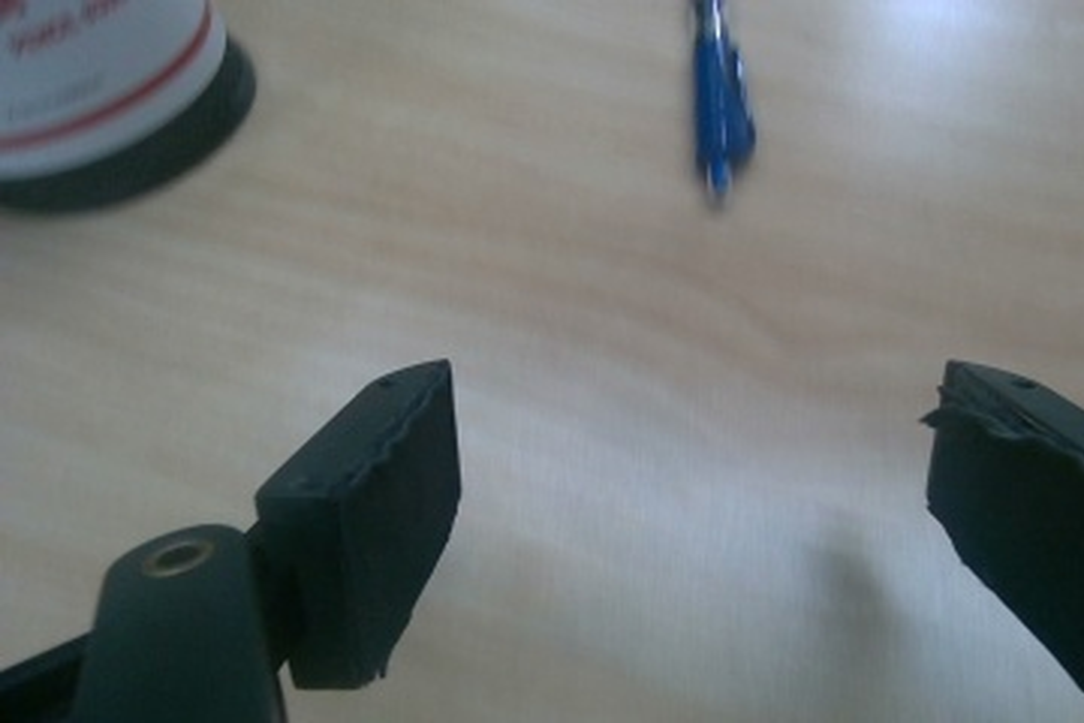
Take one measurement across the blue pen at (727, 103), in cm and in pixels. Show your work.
Actual size ≈ 1.5 cm
Edges: (694, 103), (748, 103)
Apparent size = 748 - 694 = 54 px
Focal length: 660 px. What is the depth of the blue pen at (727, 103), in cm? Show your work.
Distance = focal length * actual size / apparent size = 660 * 1.5 / 54 = 18.3 cm
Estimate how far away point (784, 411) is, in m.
0.138
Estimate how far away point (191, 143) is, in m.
0.180
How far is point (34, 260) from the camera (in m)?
0.167
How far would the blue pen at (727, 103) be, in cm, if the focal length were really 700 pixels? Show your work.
Distance = focal length * actual size / apparent size = 700 * 1.5 / 54 = 19.4 cm
